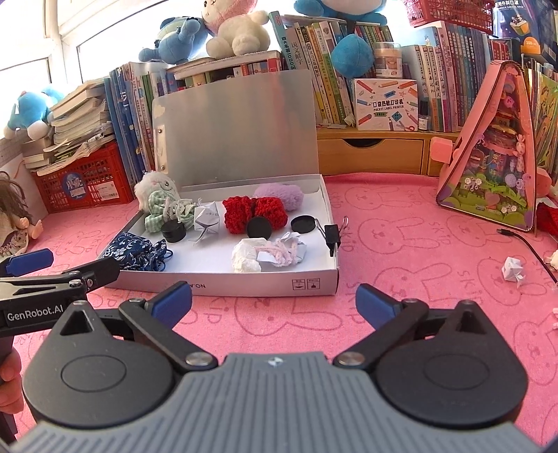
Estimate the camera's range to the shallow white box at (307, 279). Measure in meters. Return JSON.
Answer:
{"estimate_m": 0.234}
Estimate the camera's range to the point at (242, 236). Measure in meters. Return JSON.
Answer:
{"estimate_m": 0.347}
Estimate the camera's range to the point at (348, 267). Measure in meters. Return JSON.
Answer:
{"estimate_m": 0.278}
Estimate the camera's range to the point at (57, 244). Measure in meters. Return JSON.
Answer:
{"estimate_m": 0.398}
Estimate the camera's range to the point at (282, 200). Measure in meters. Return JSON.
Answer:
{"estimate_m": 0.363}
